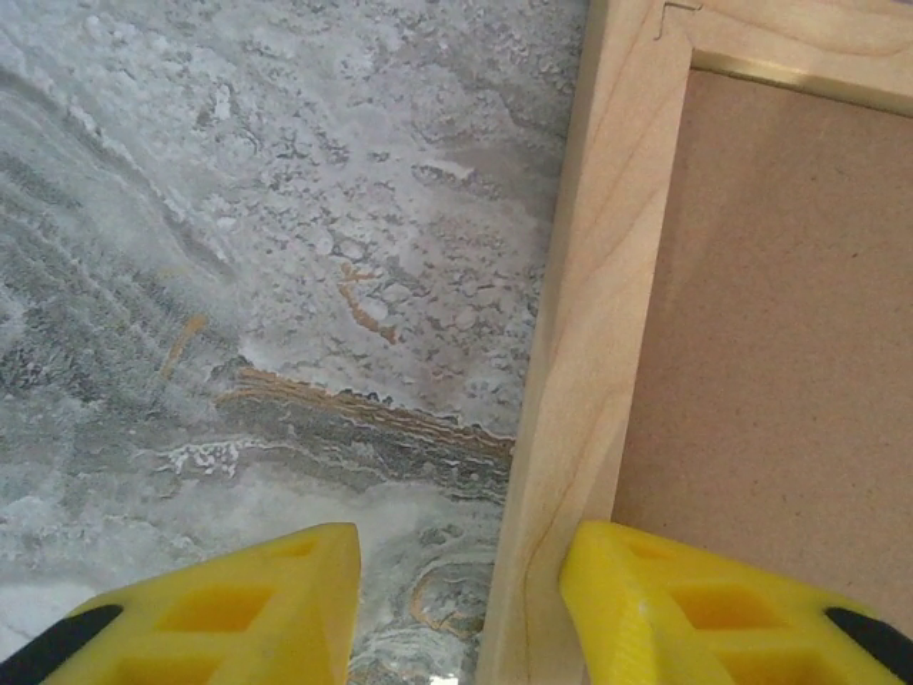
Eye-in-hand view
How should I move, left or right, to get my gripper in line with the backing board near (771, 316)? right
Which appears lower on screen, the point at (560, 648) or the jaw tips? the point at (560, 648)
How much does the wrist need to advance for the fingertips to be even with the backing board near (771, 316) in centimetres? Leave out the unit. 2.9
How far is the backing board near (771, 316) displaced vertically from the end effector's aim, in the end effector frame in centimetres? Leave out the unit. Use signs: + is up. 3.1
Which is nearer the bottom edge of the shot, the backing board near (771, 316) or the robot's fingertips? the robot's fingertips
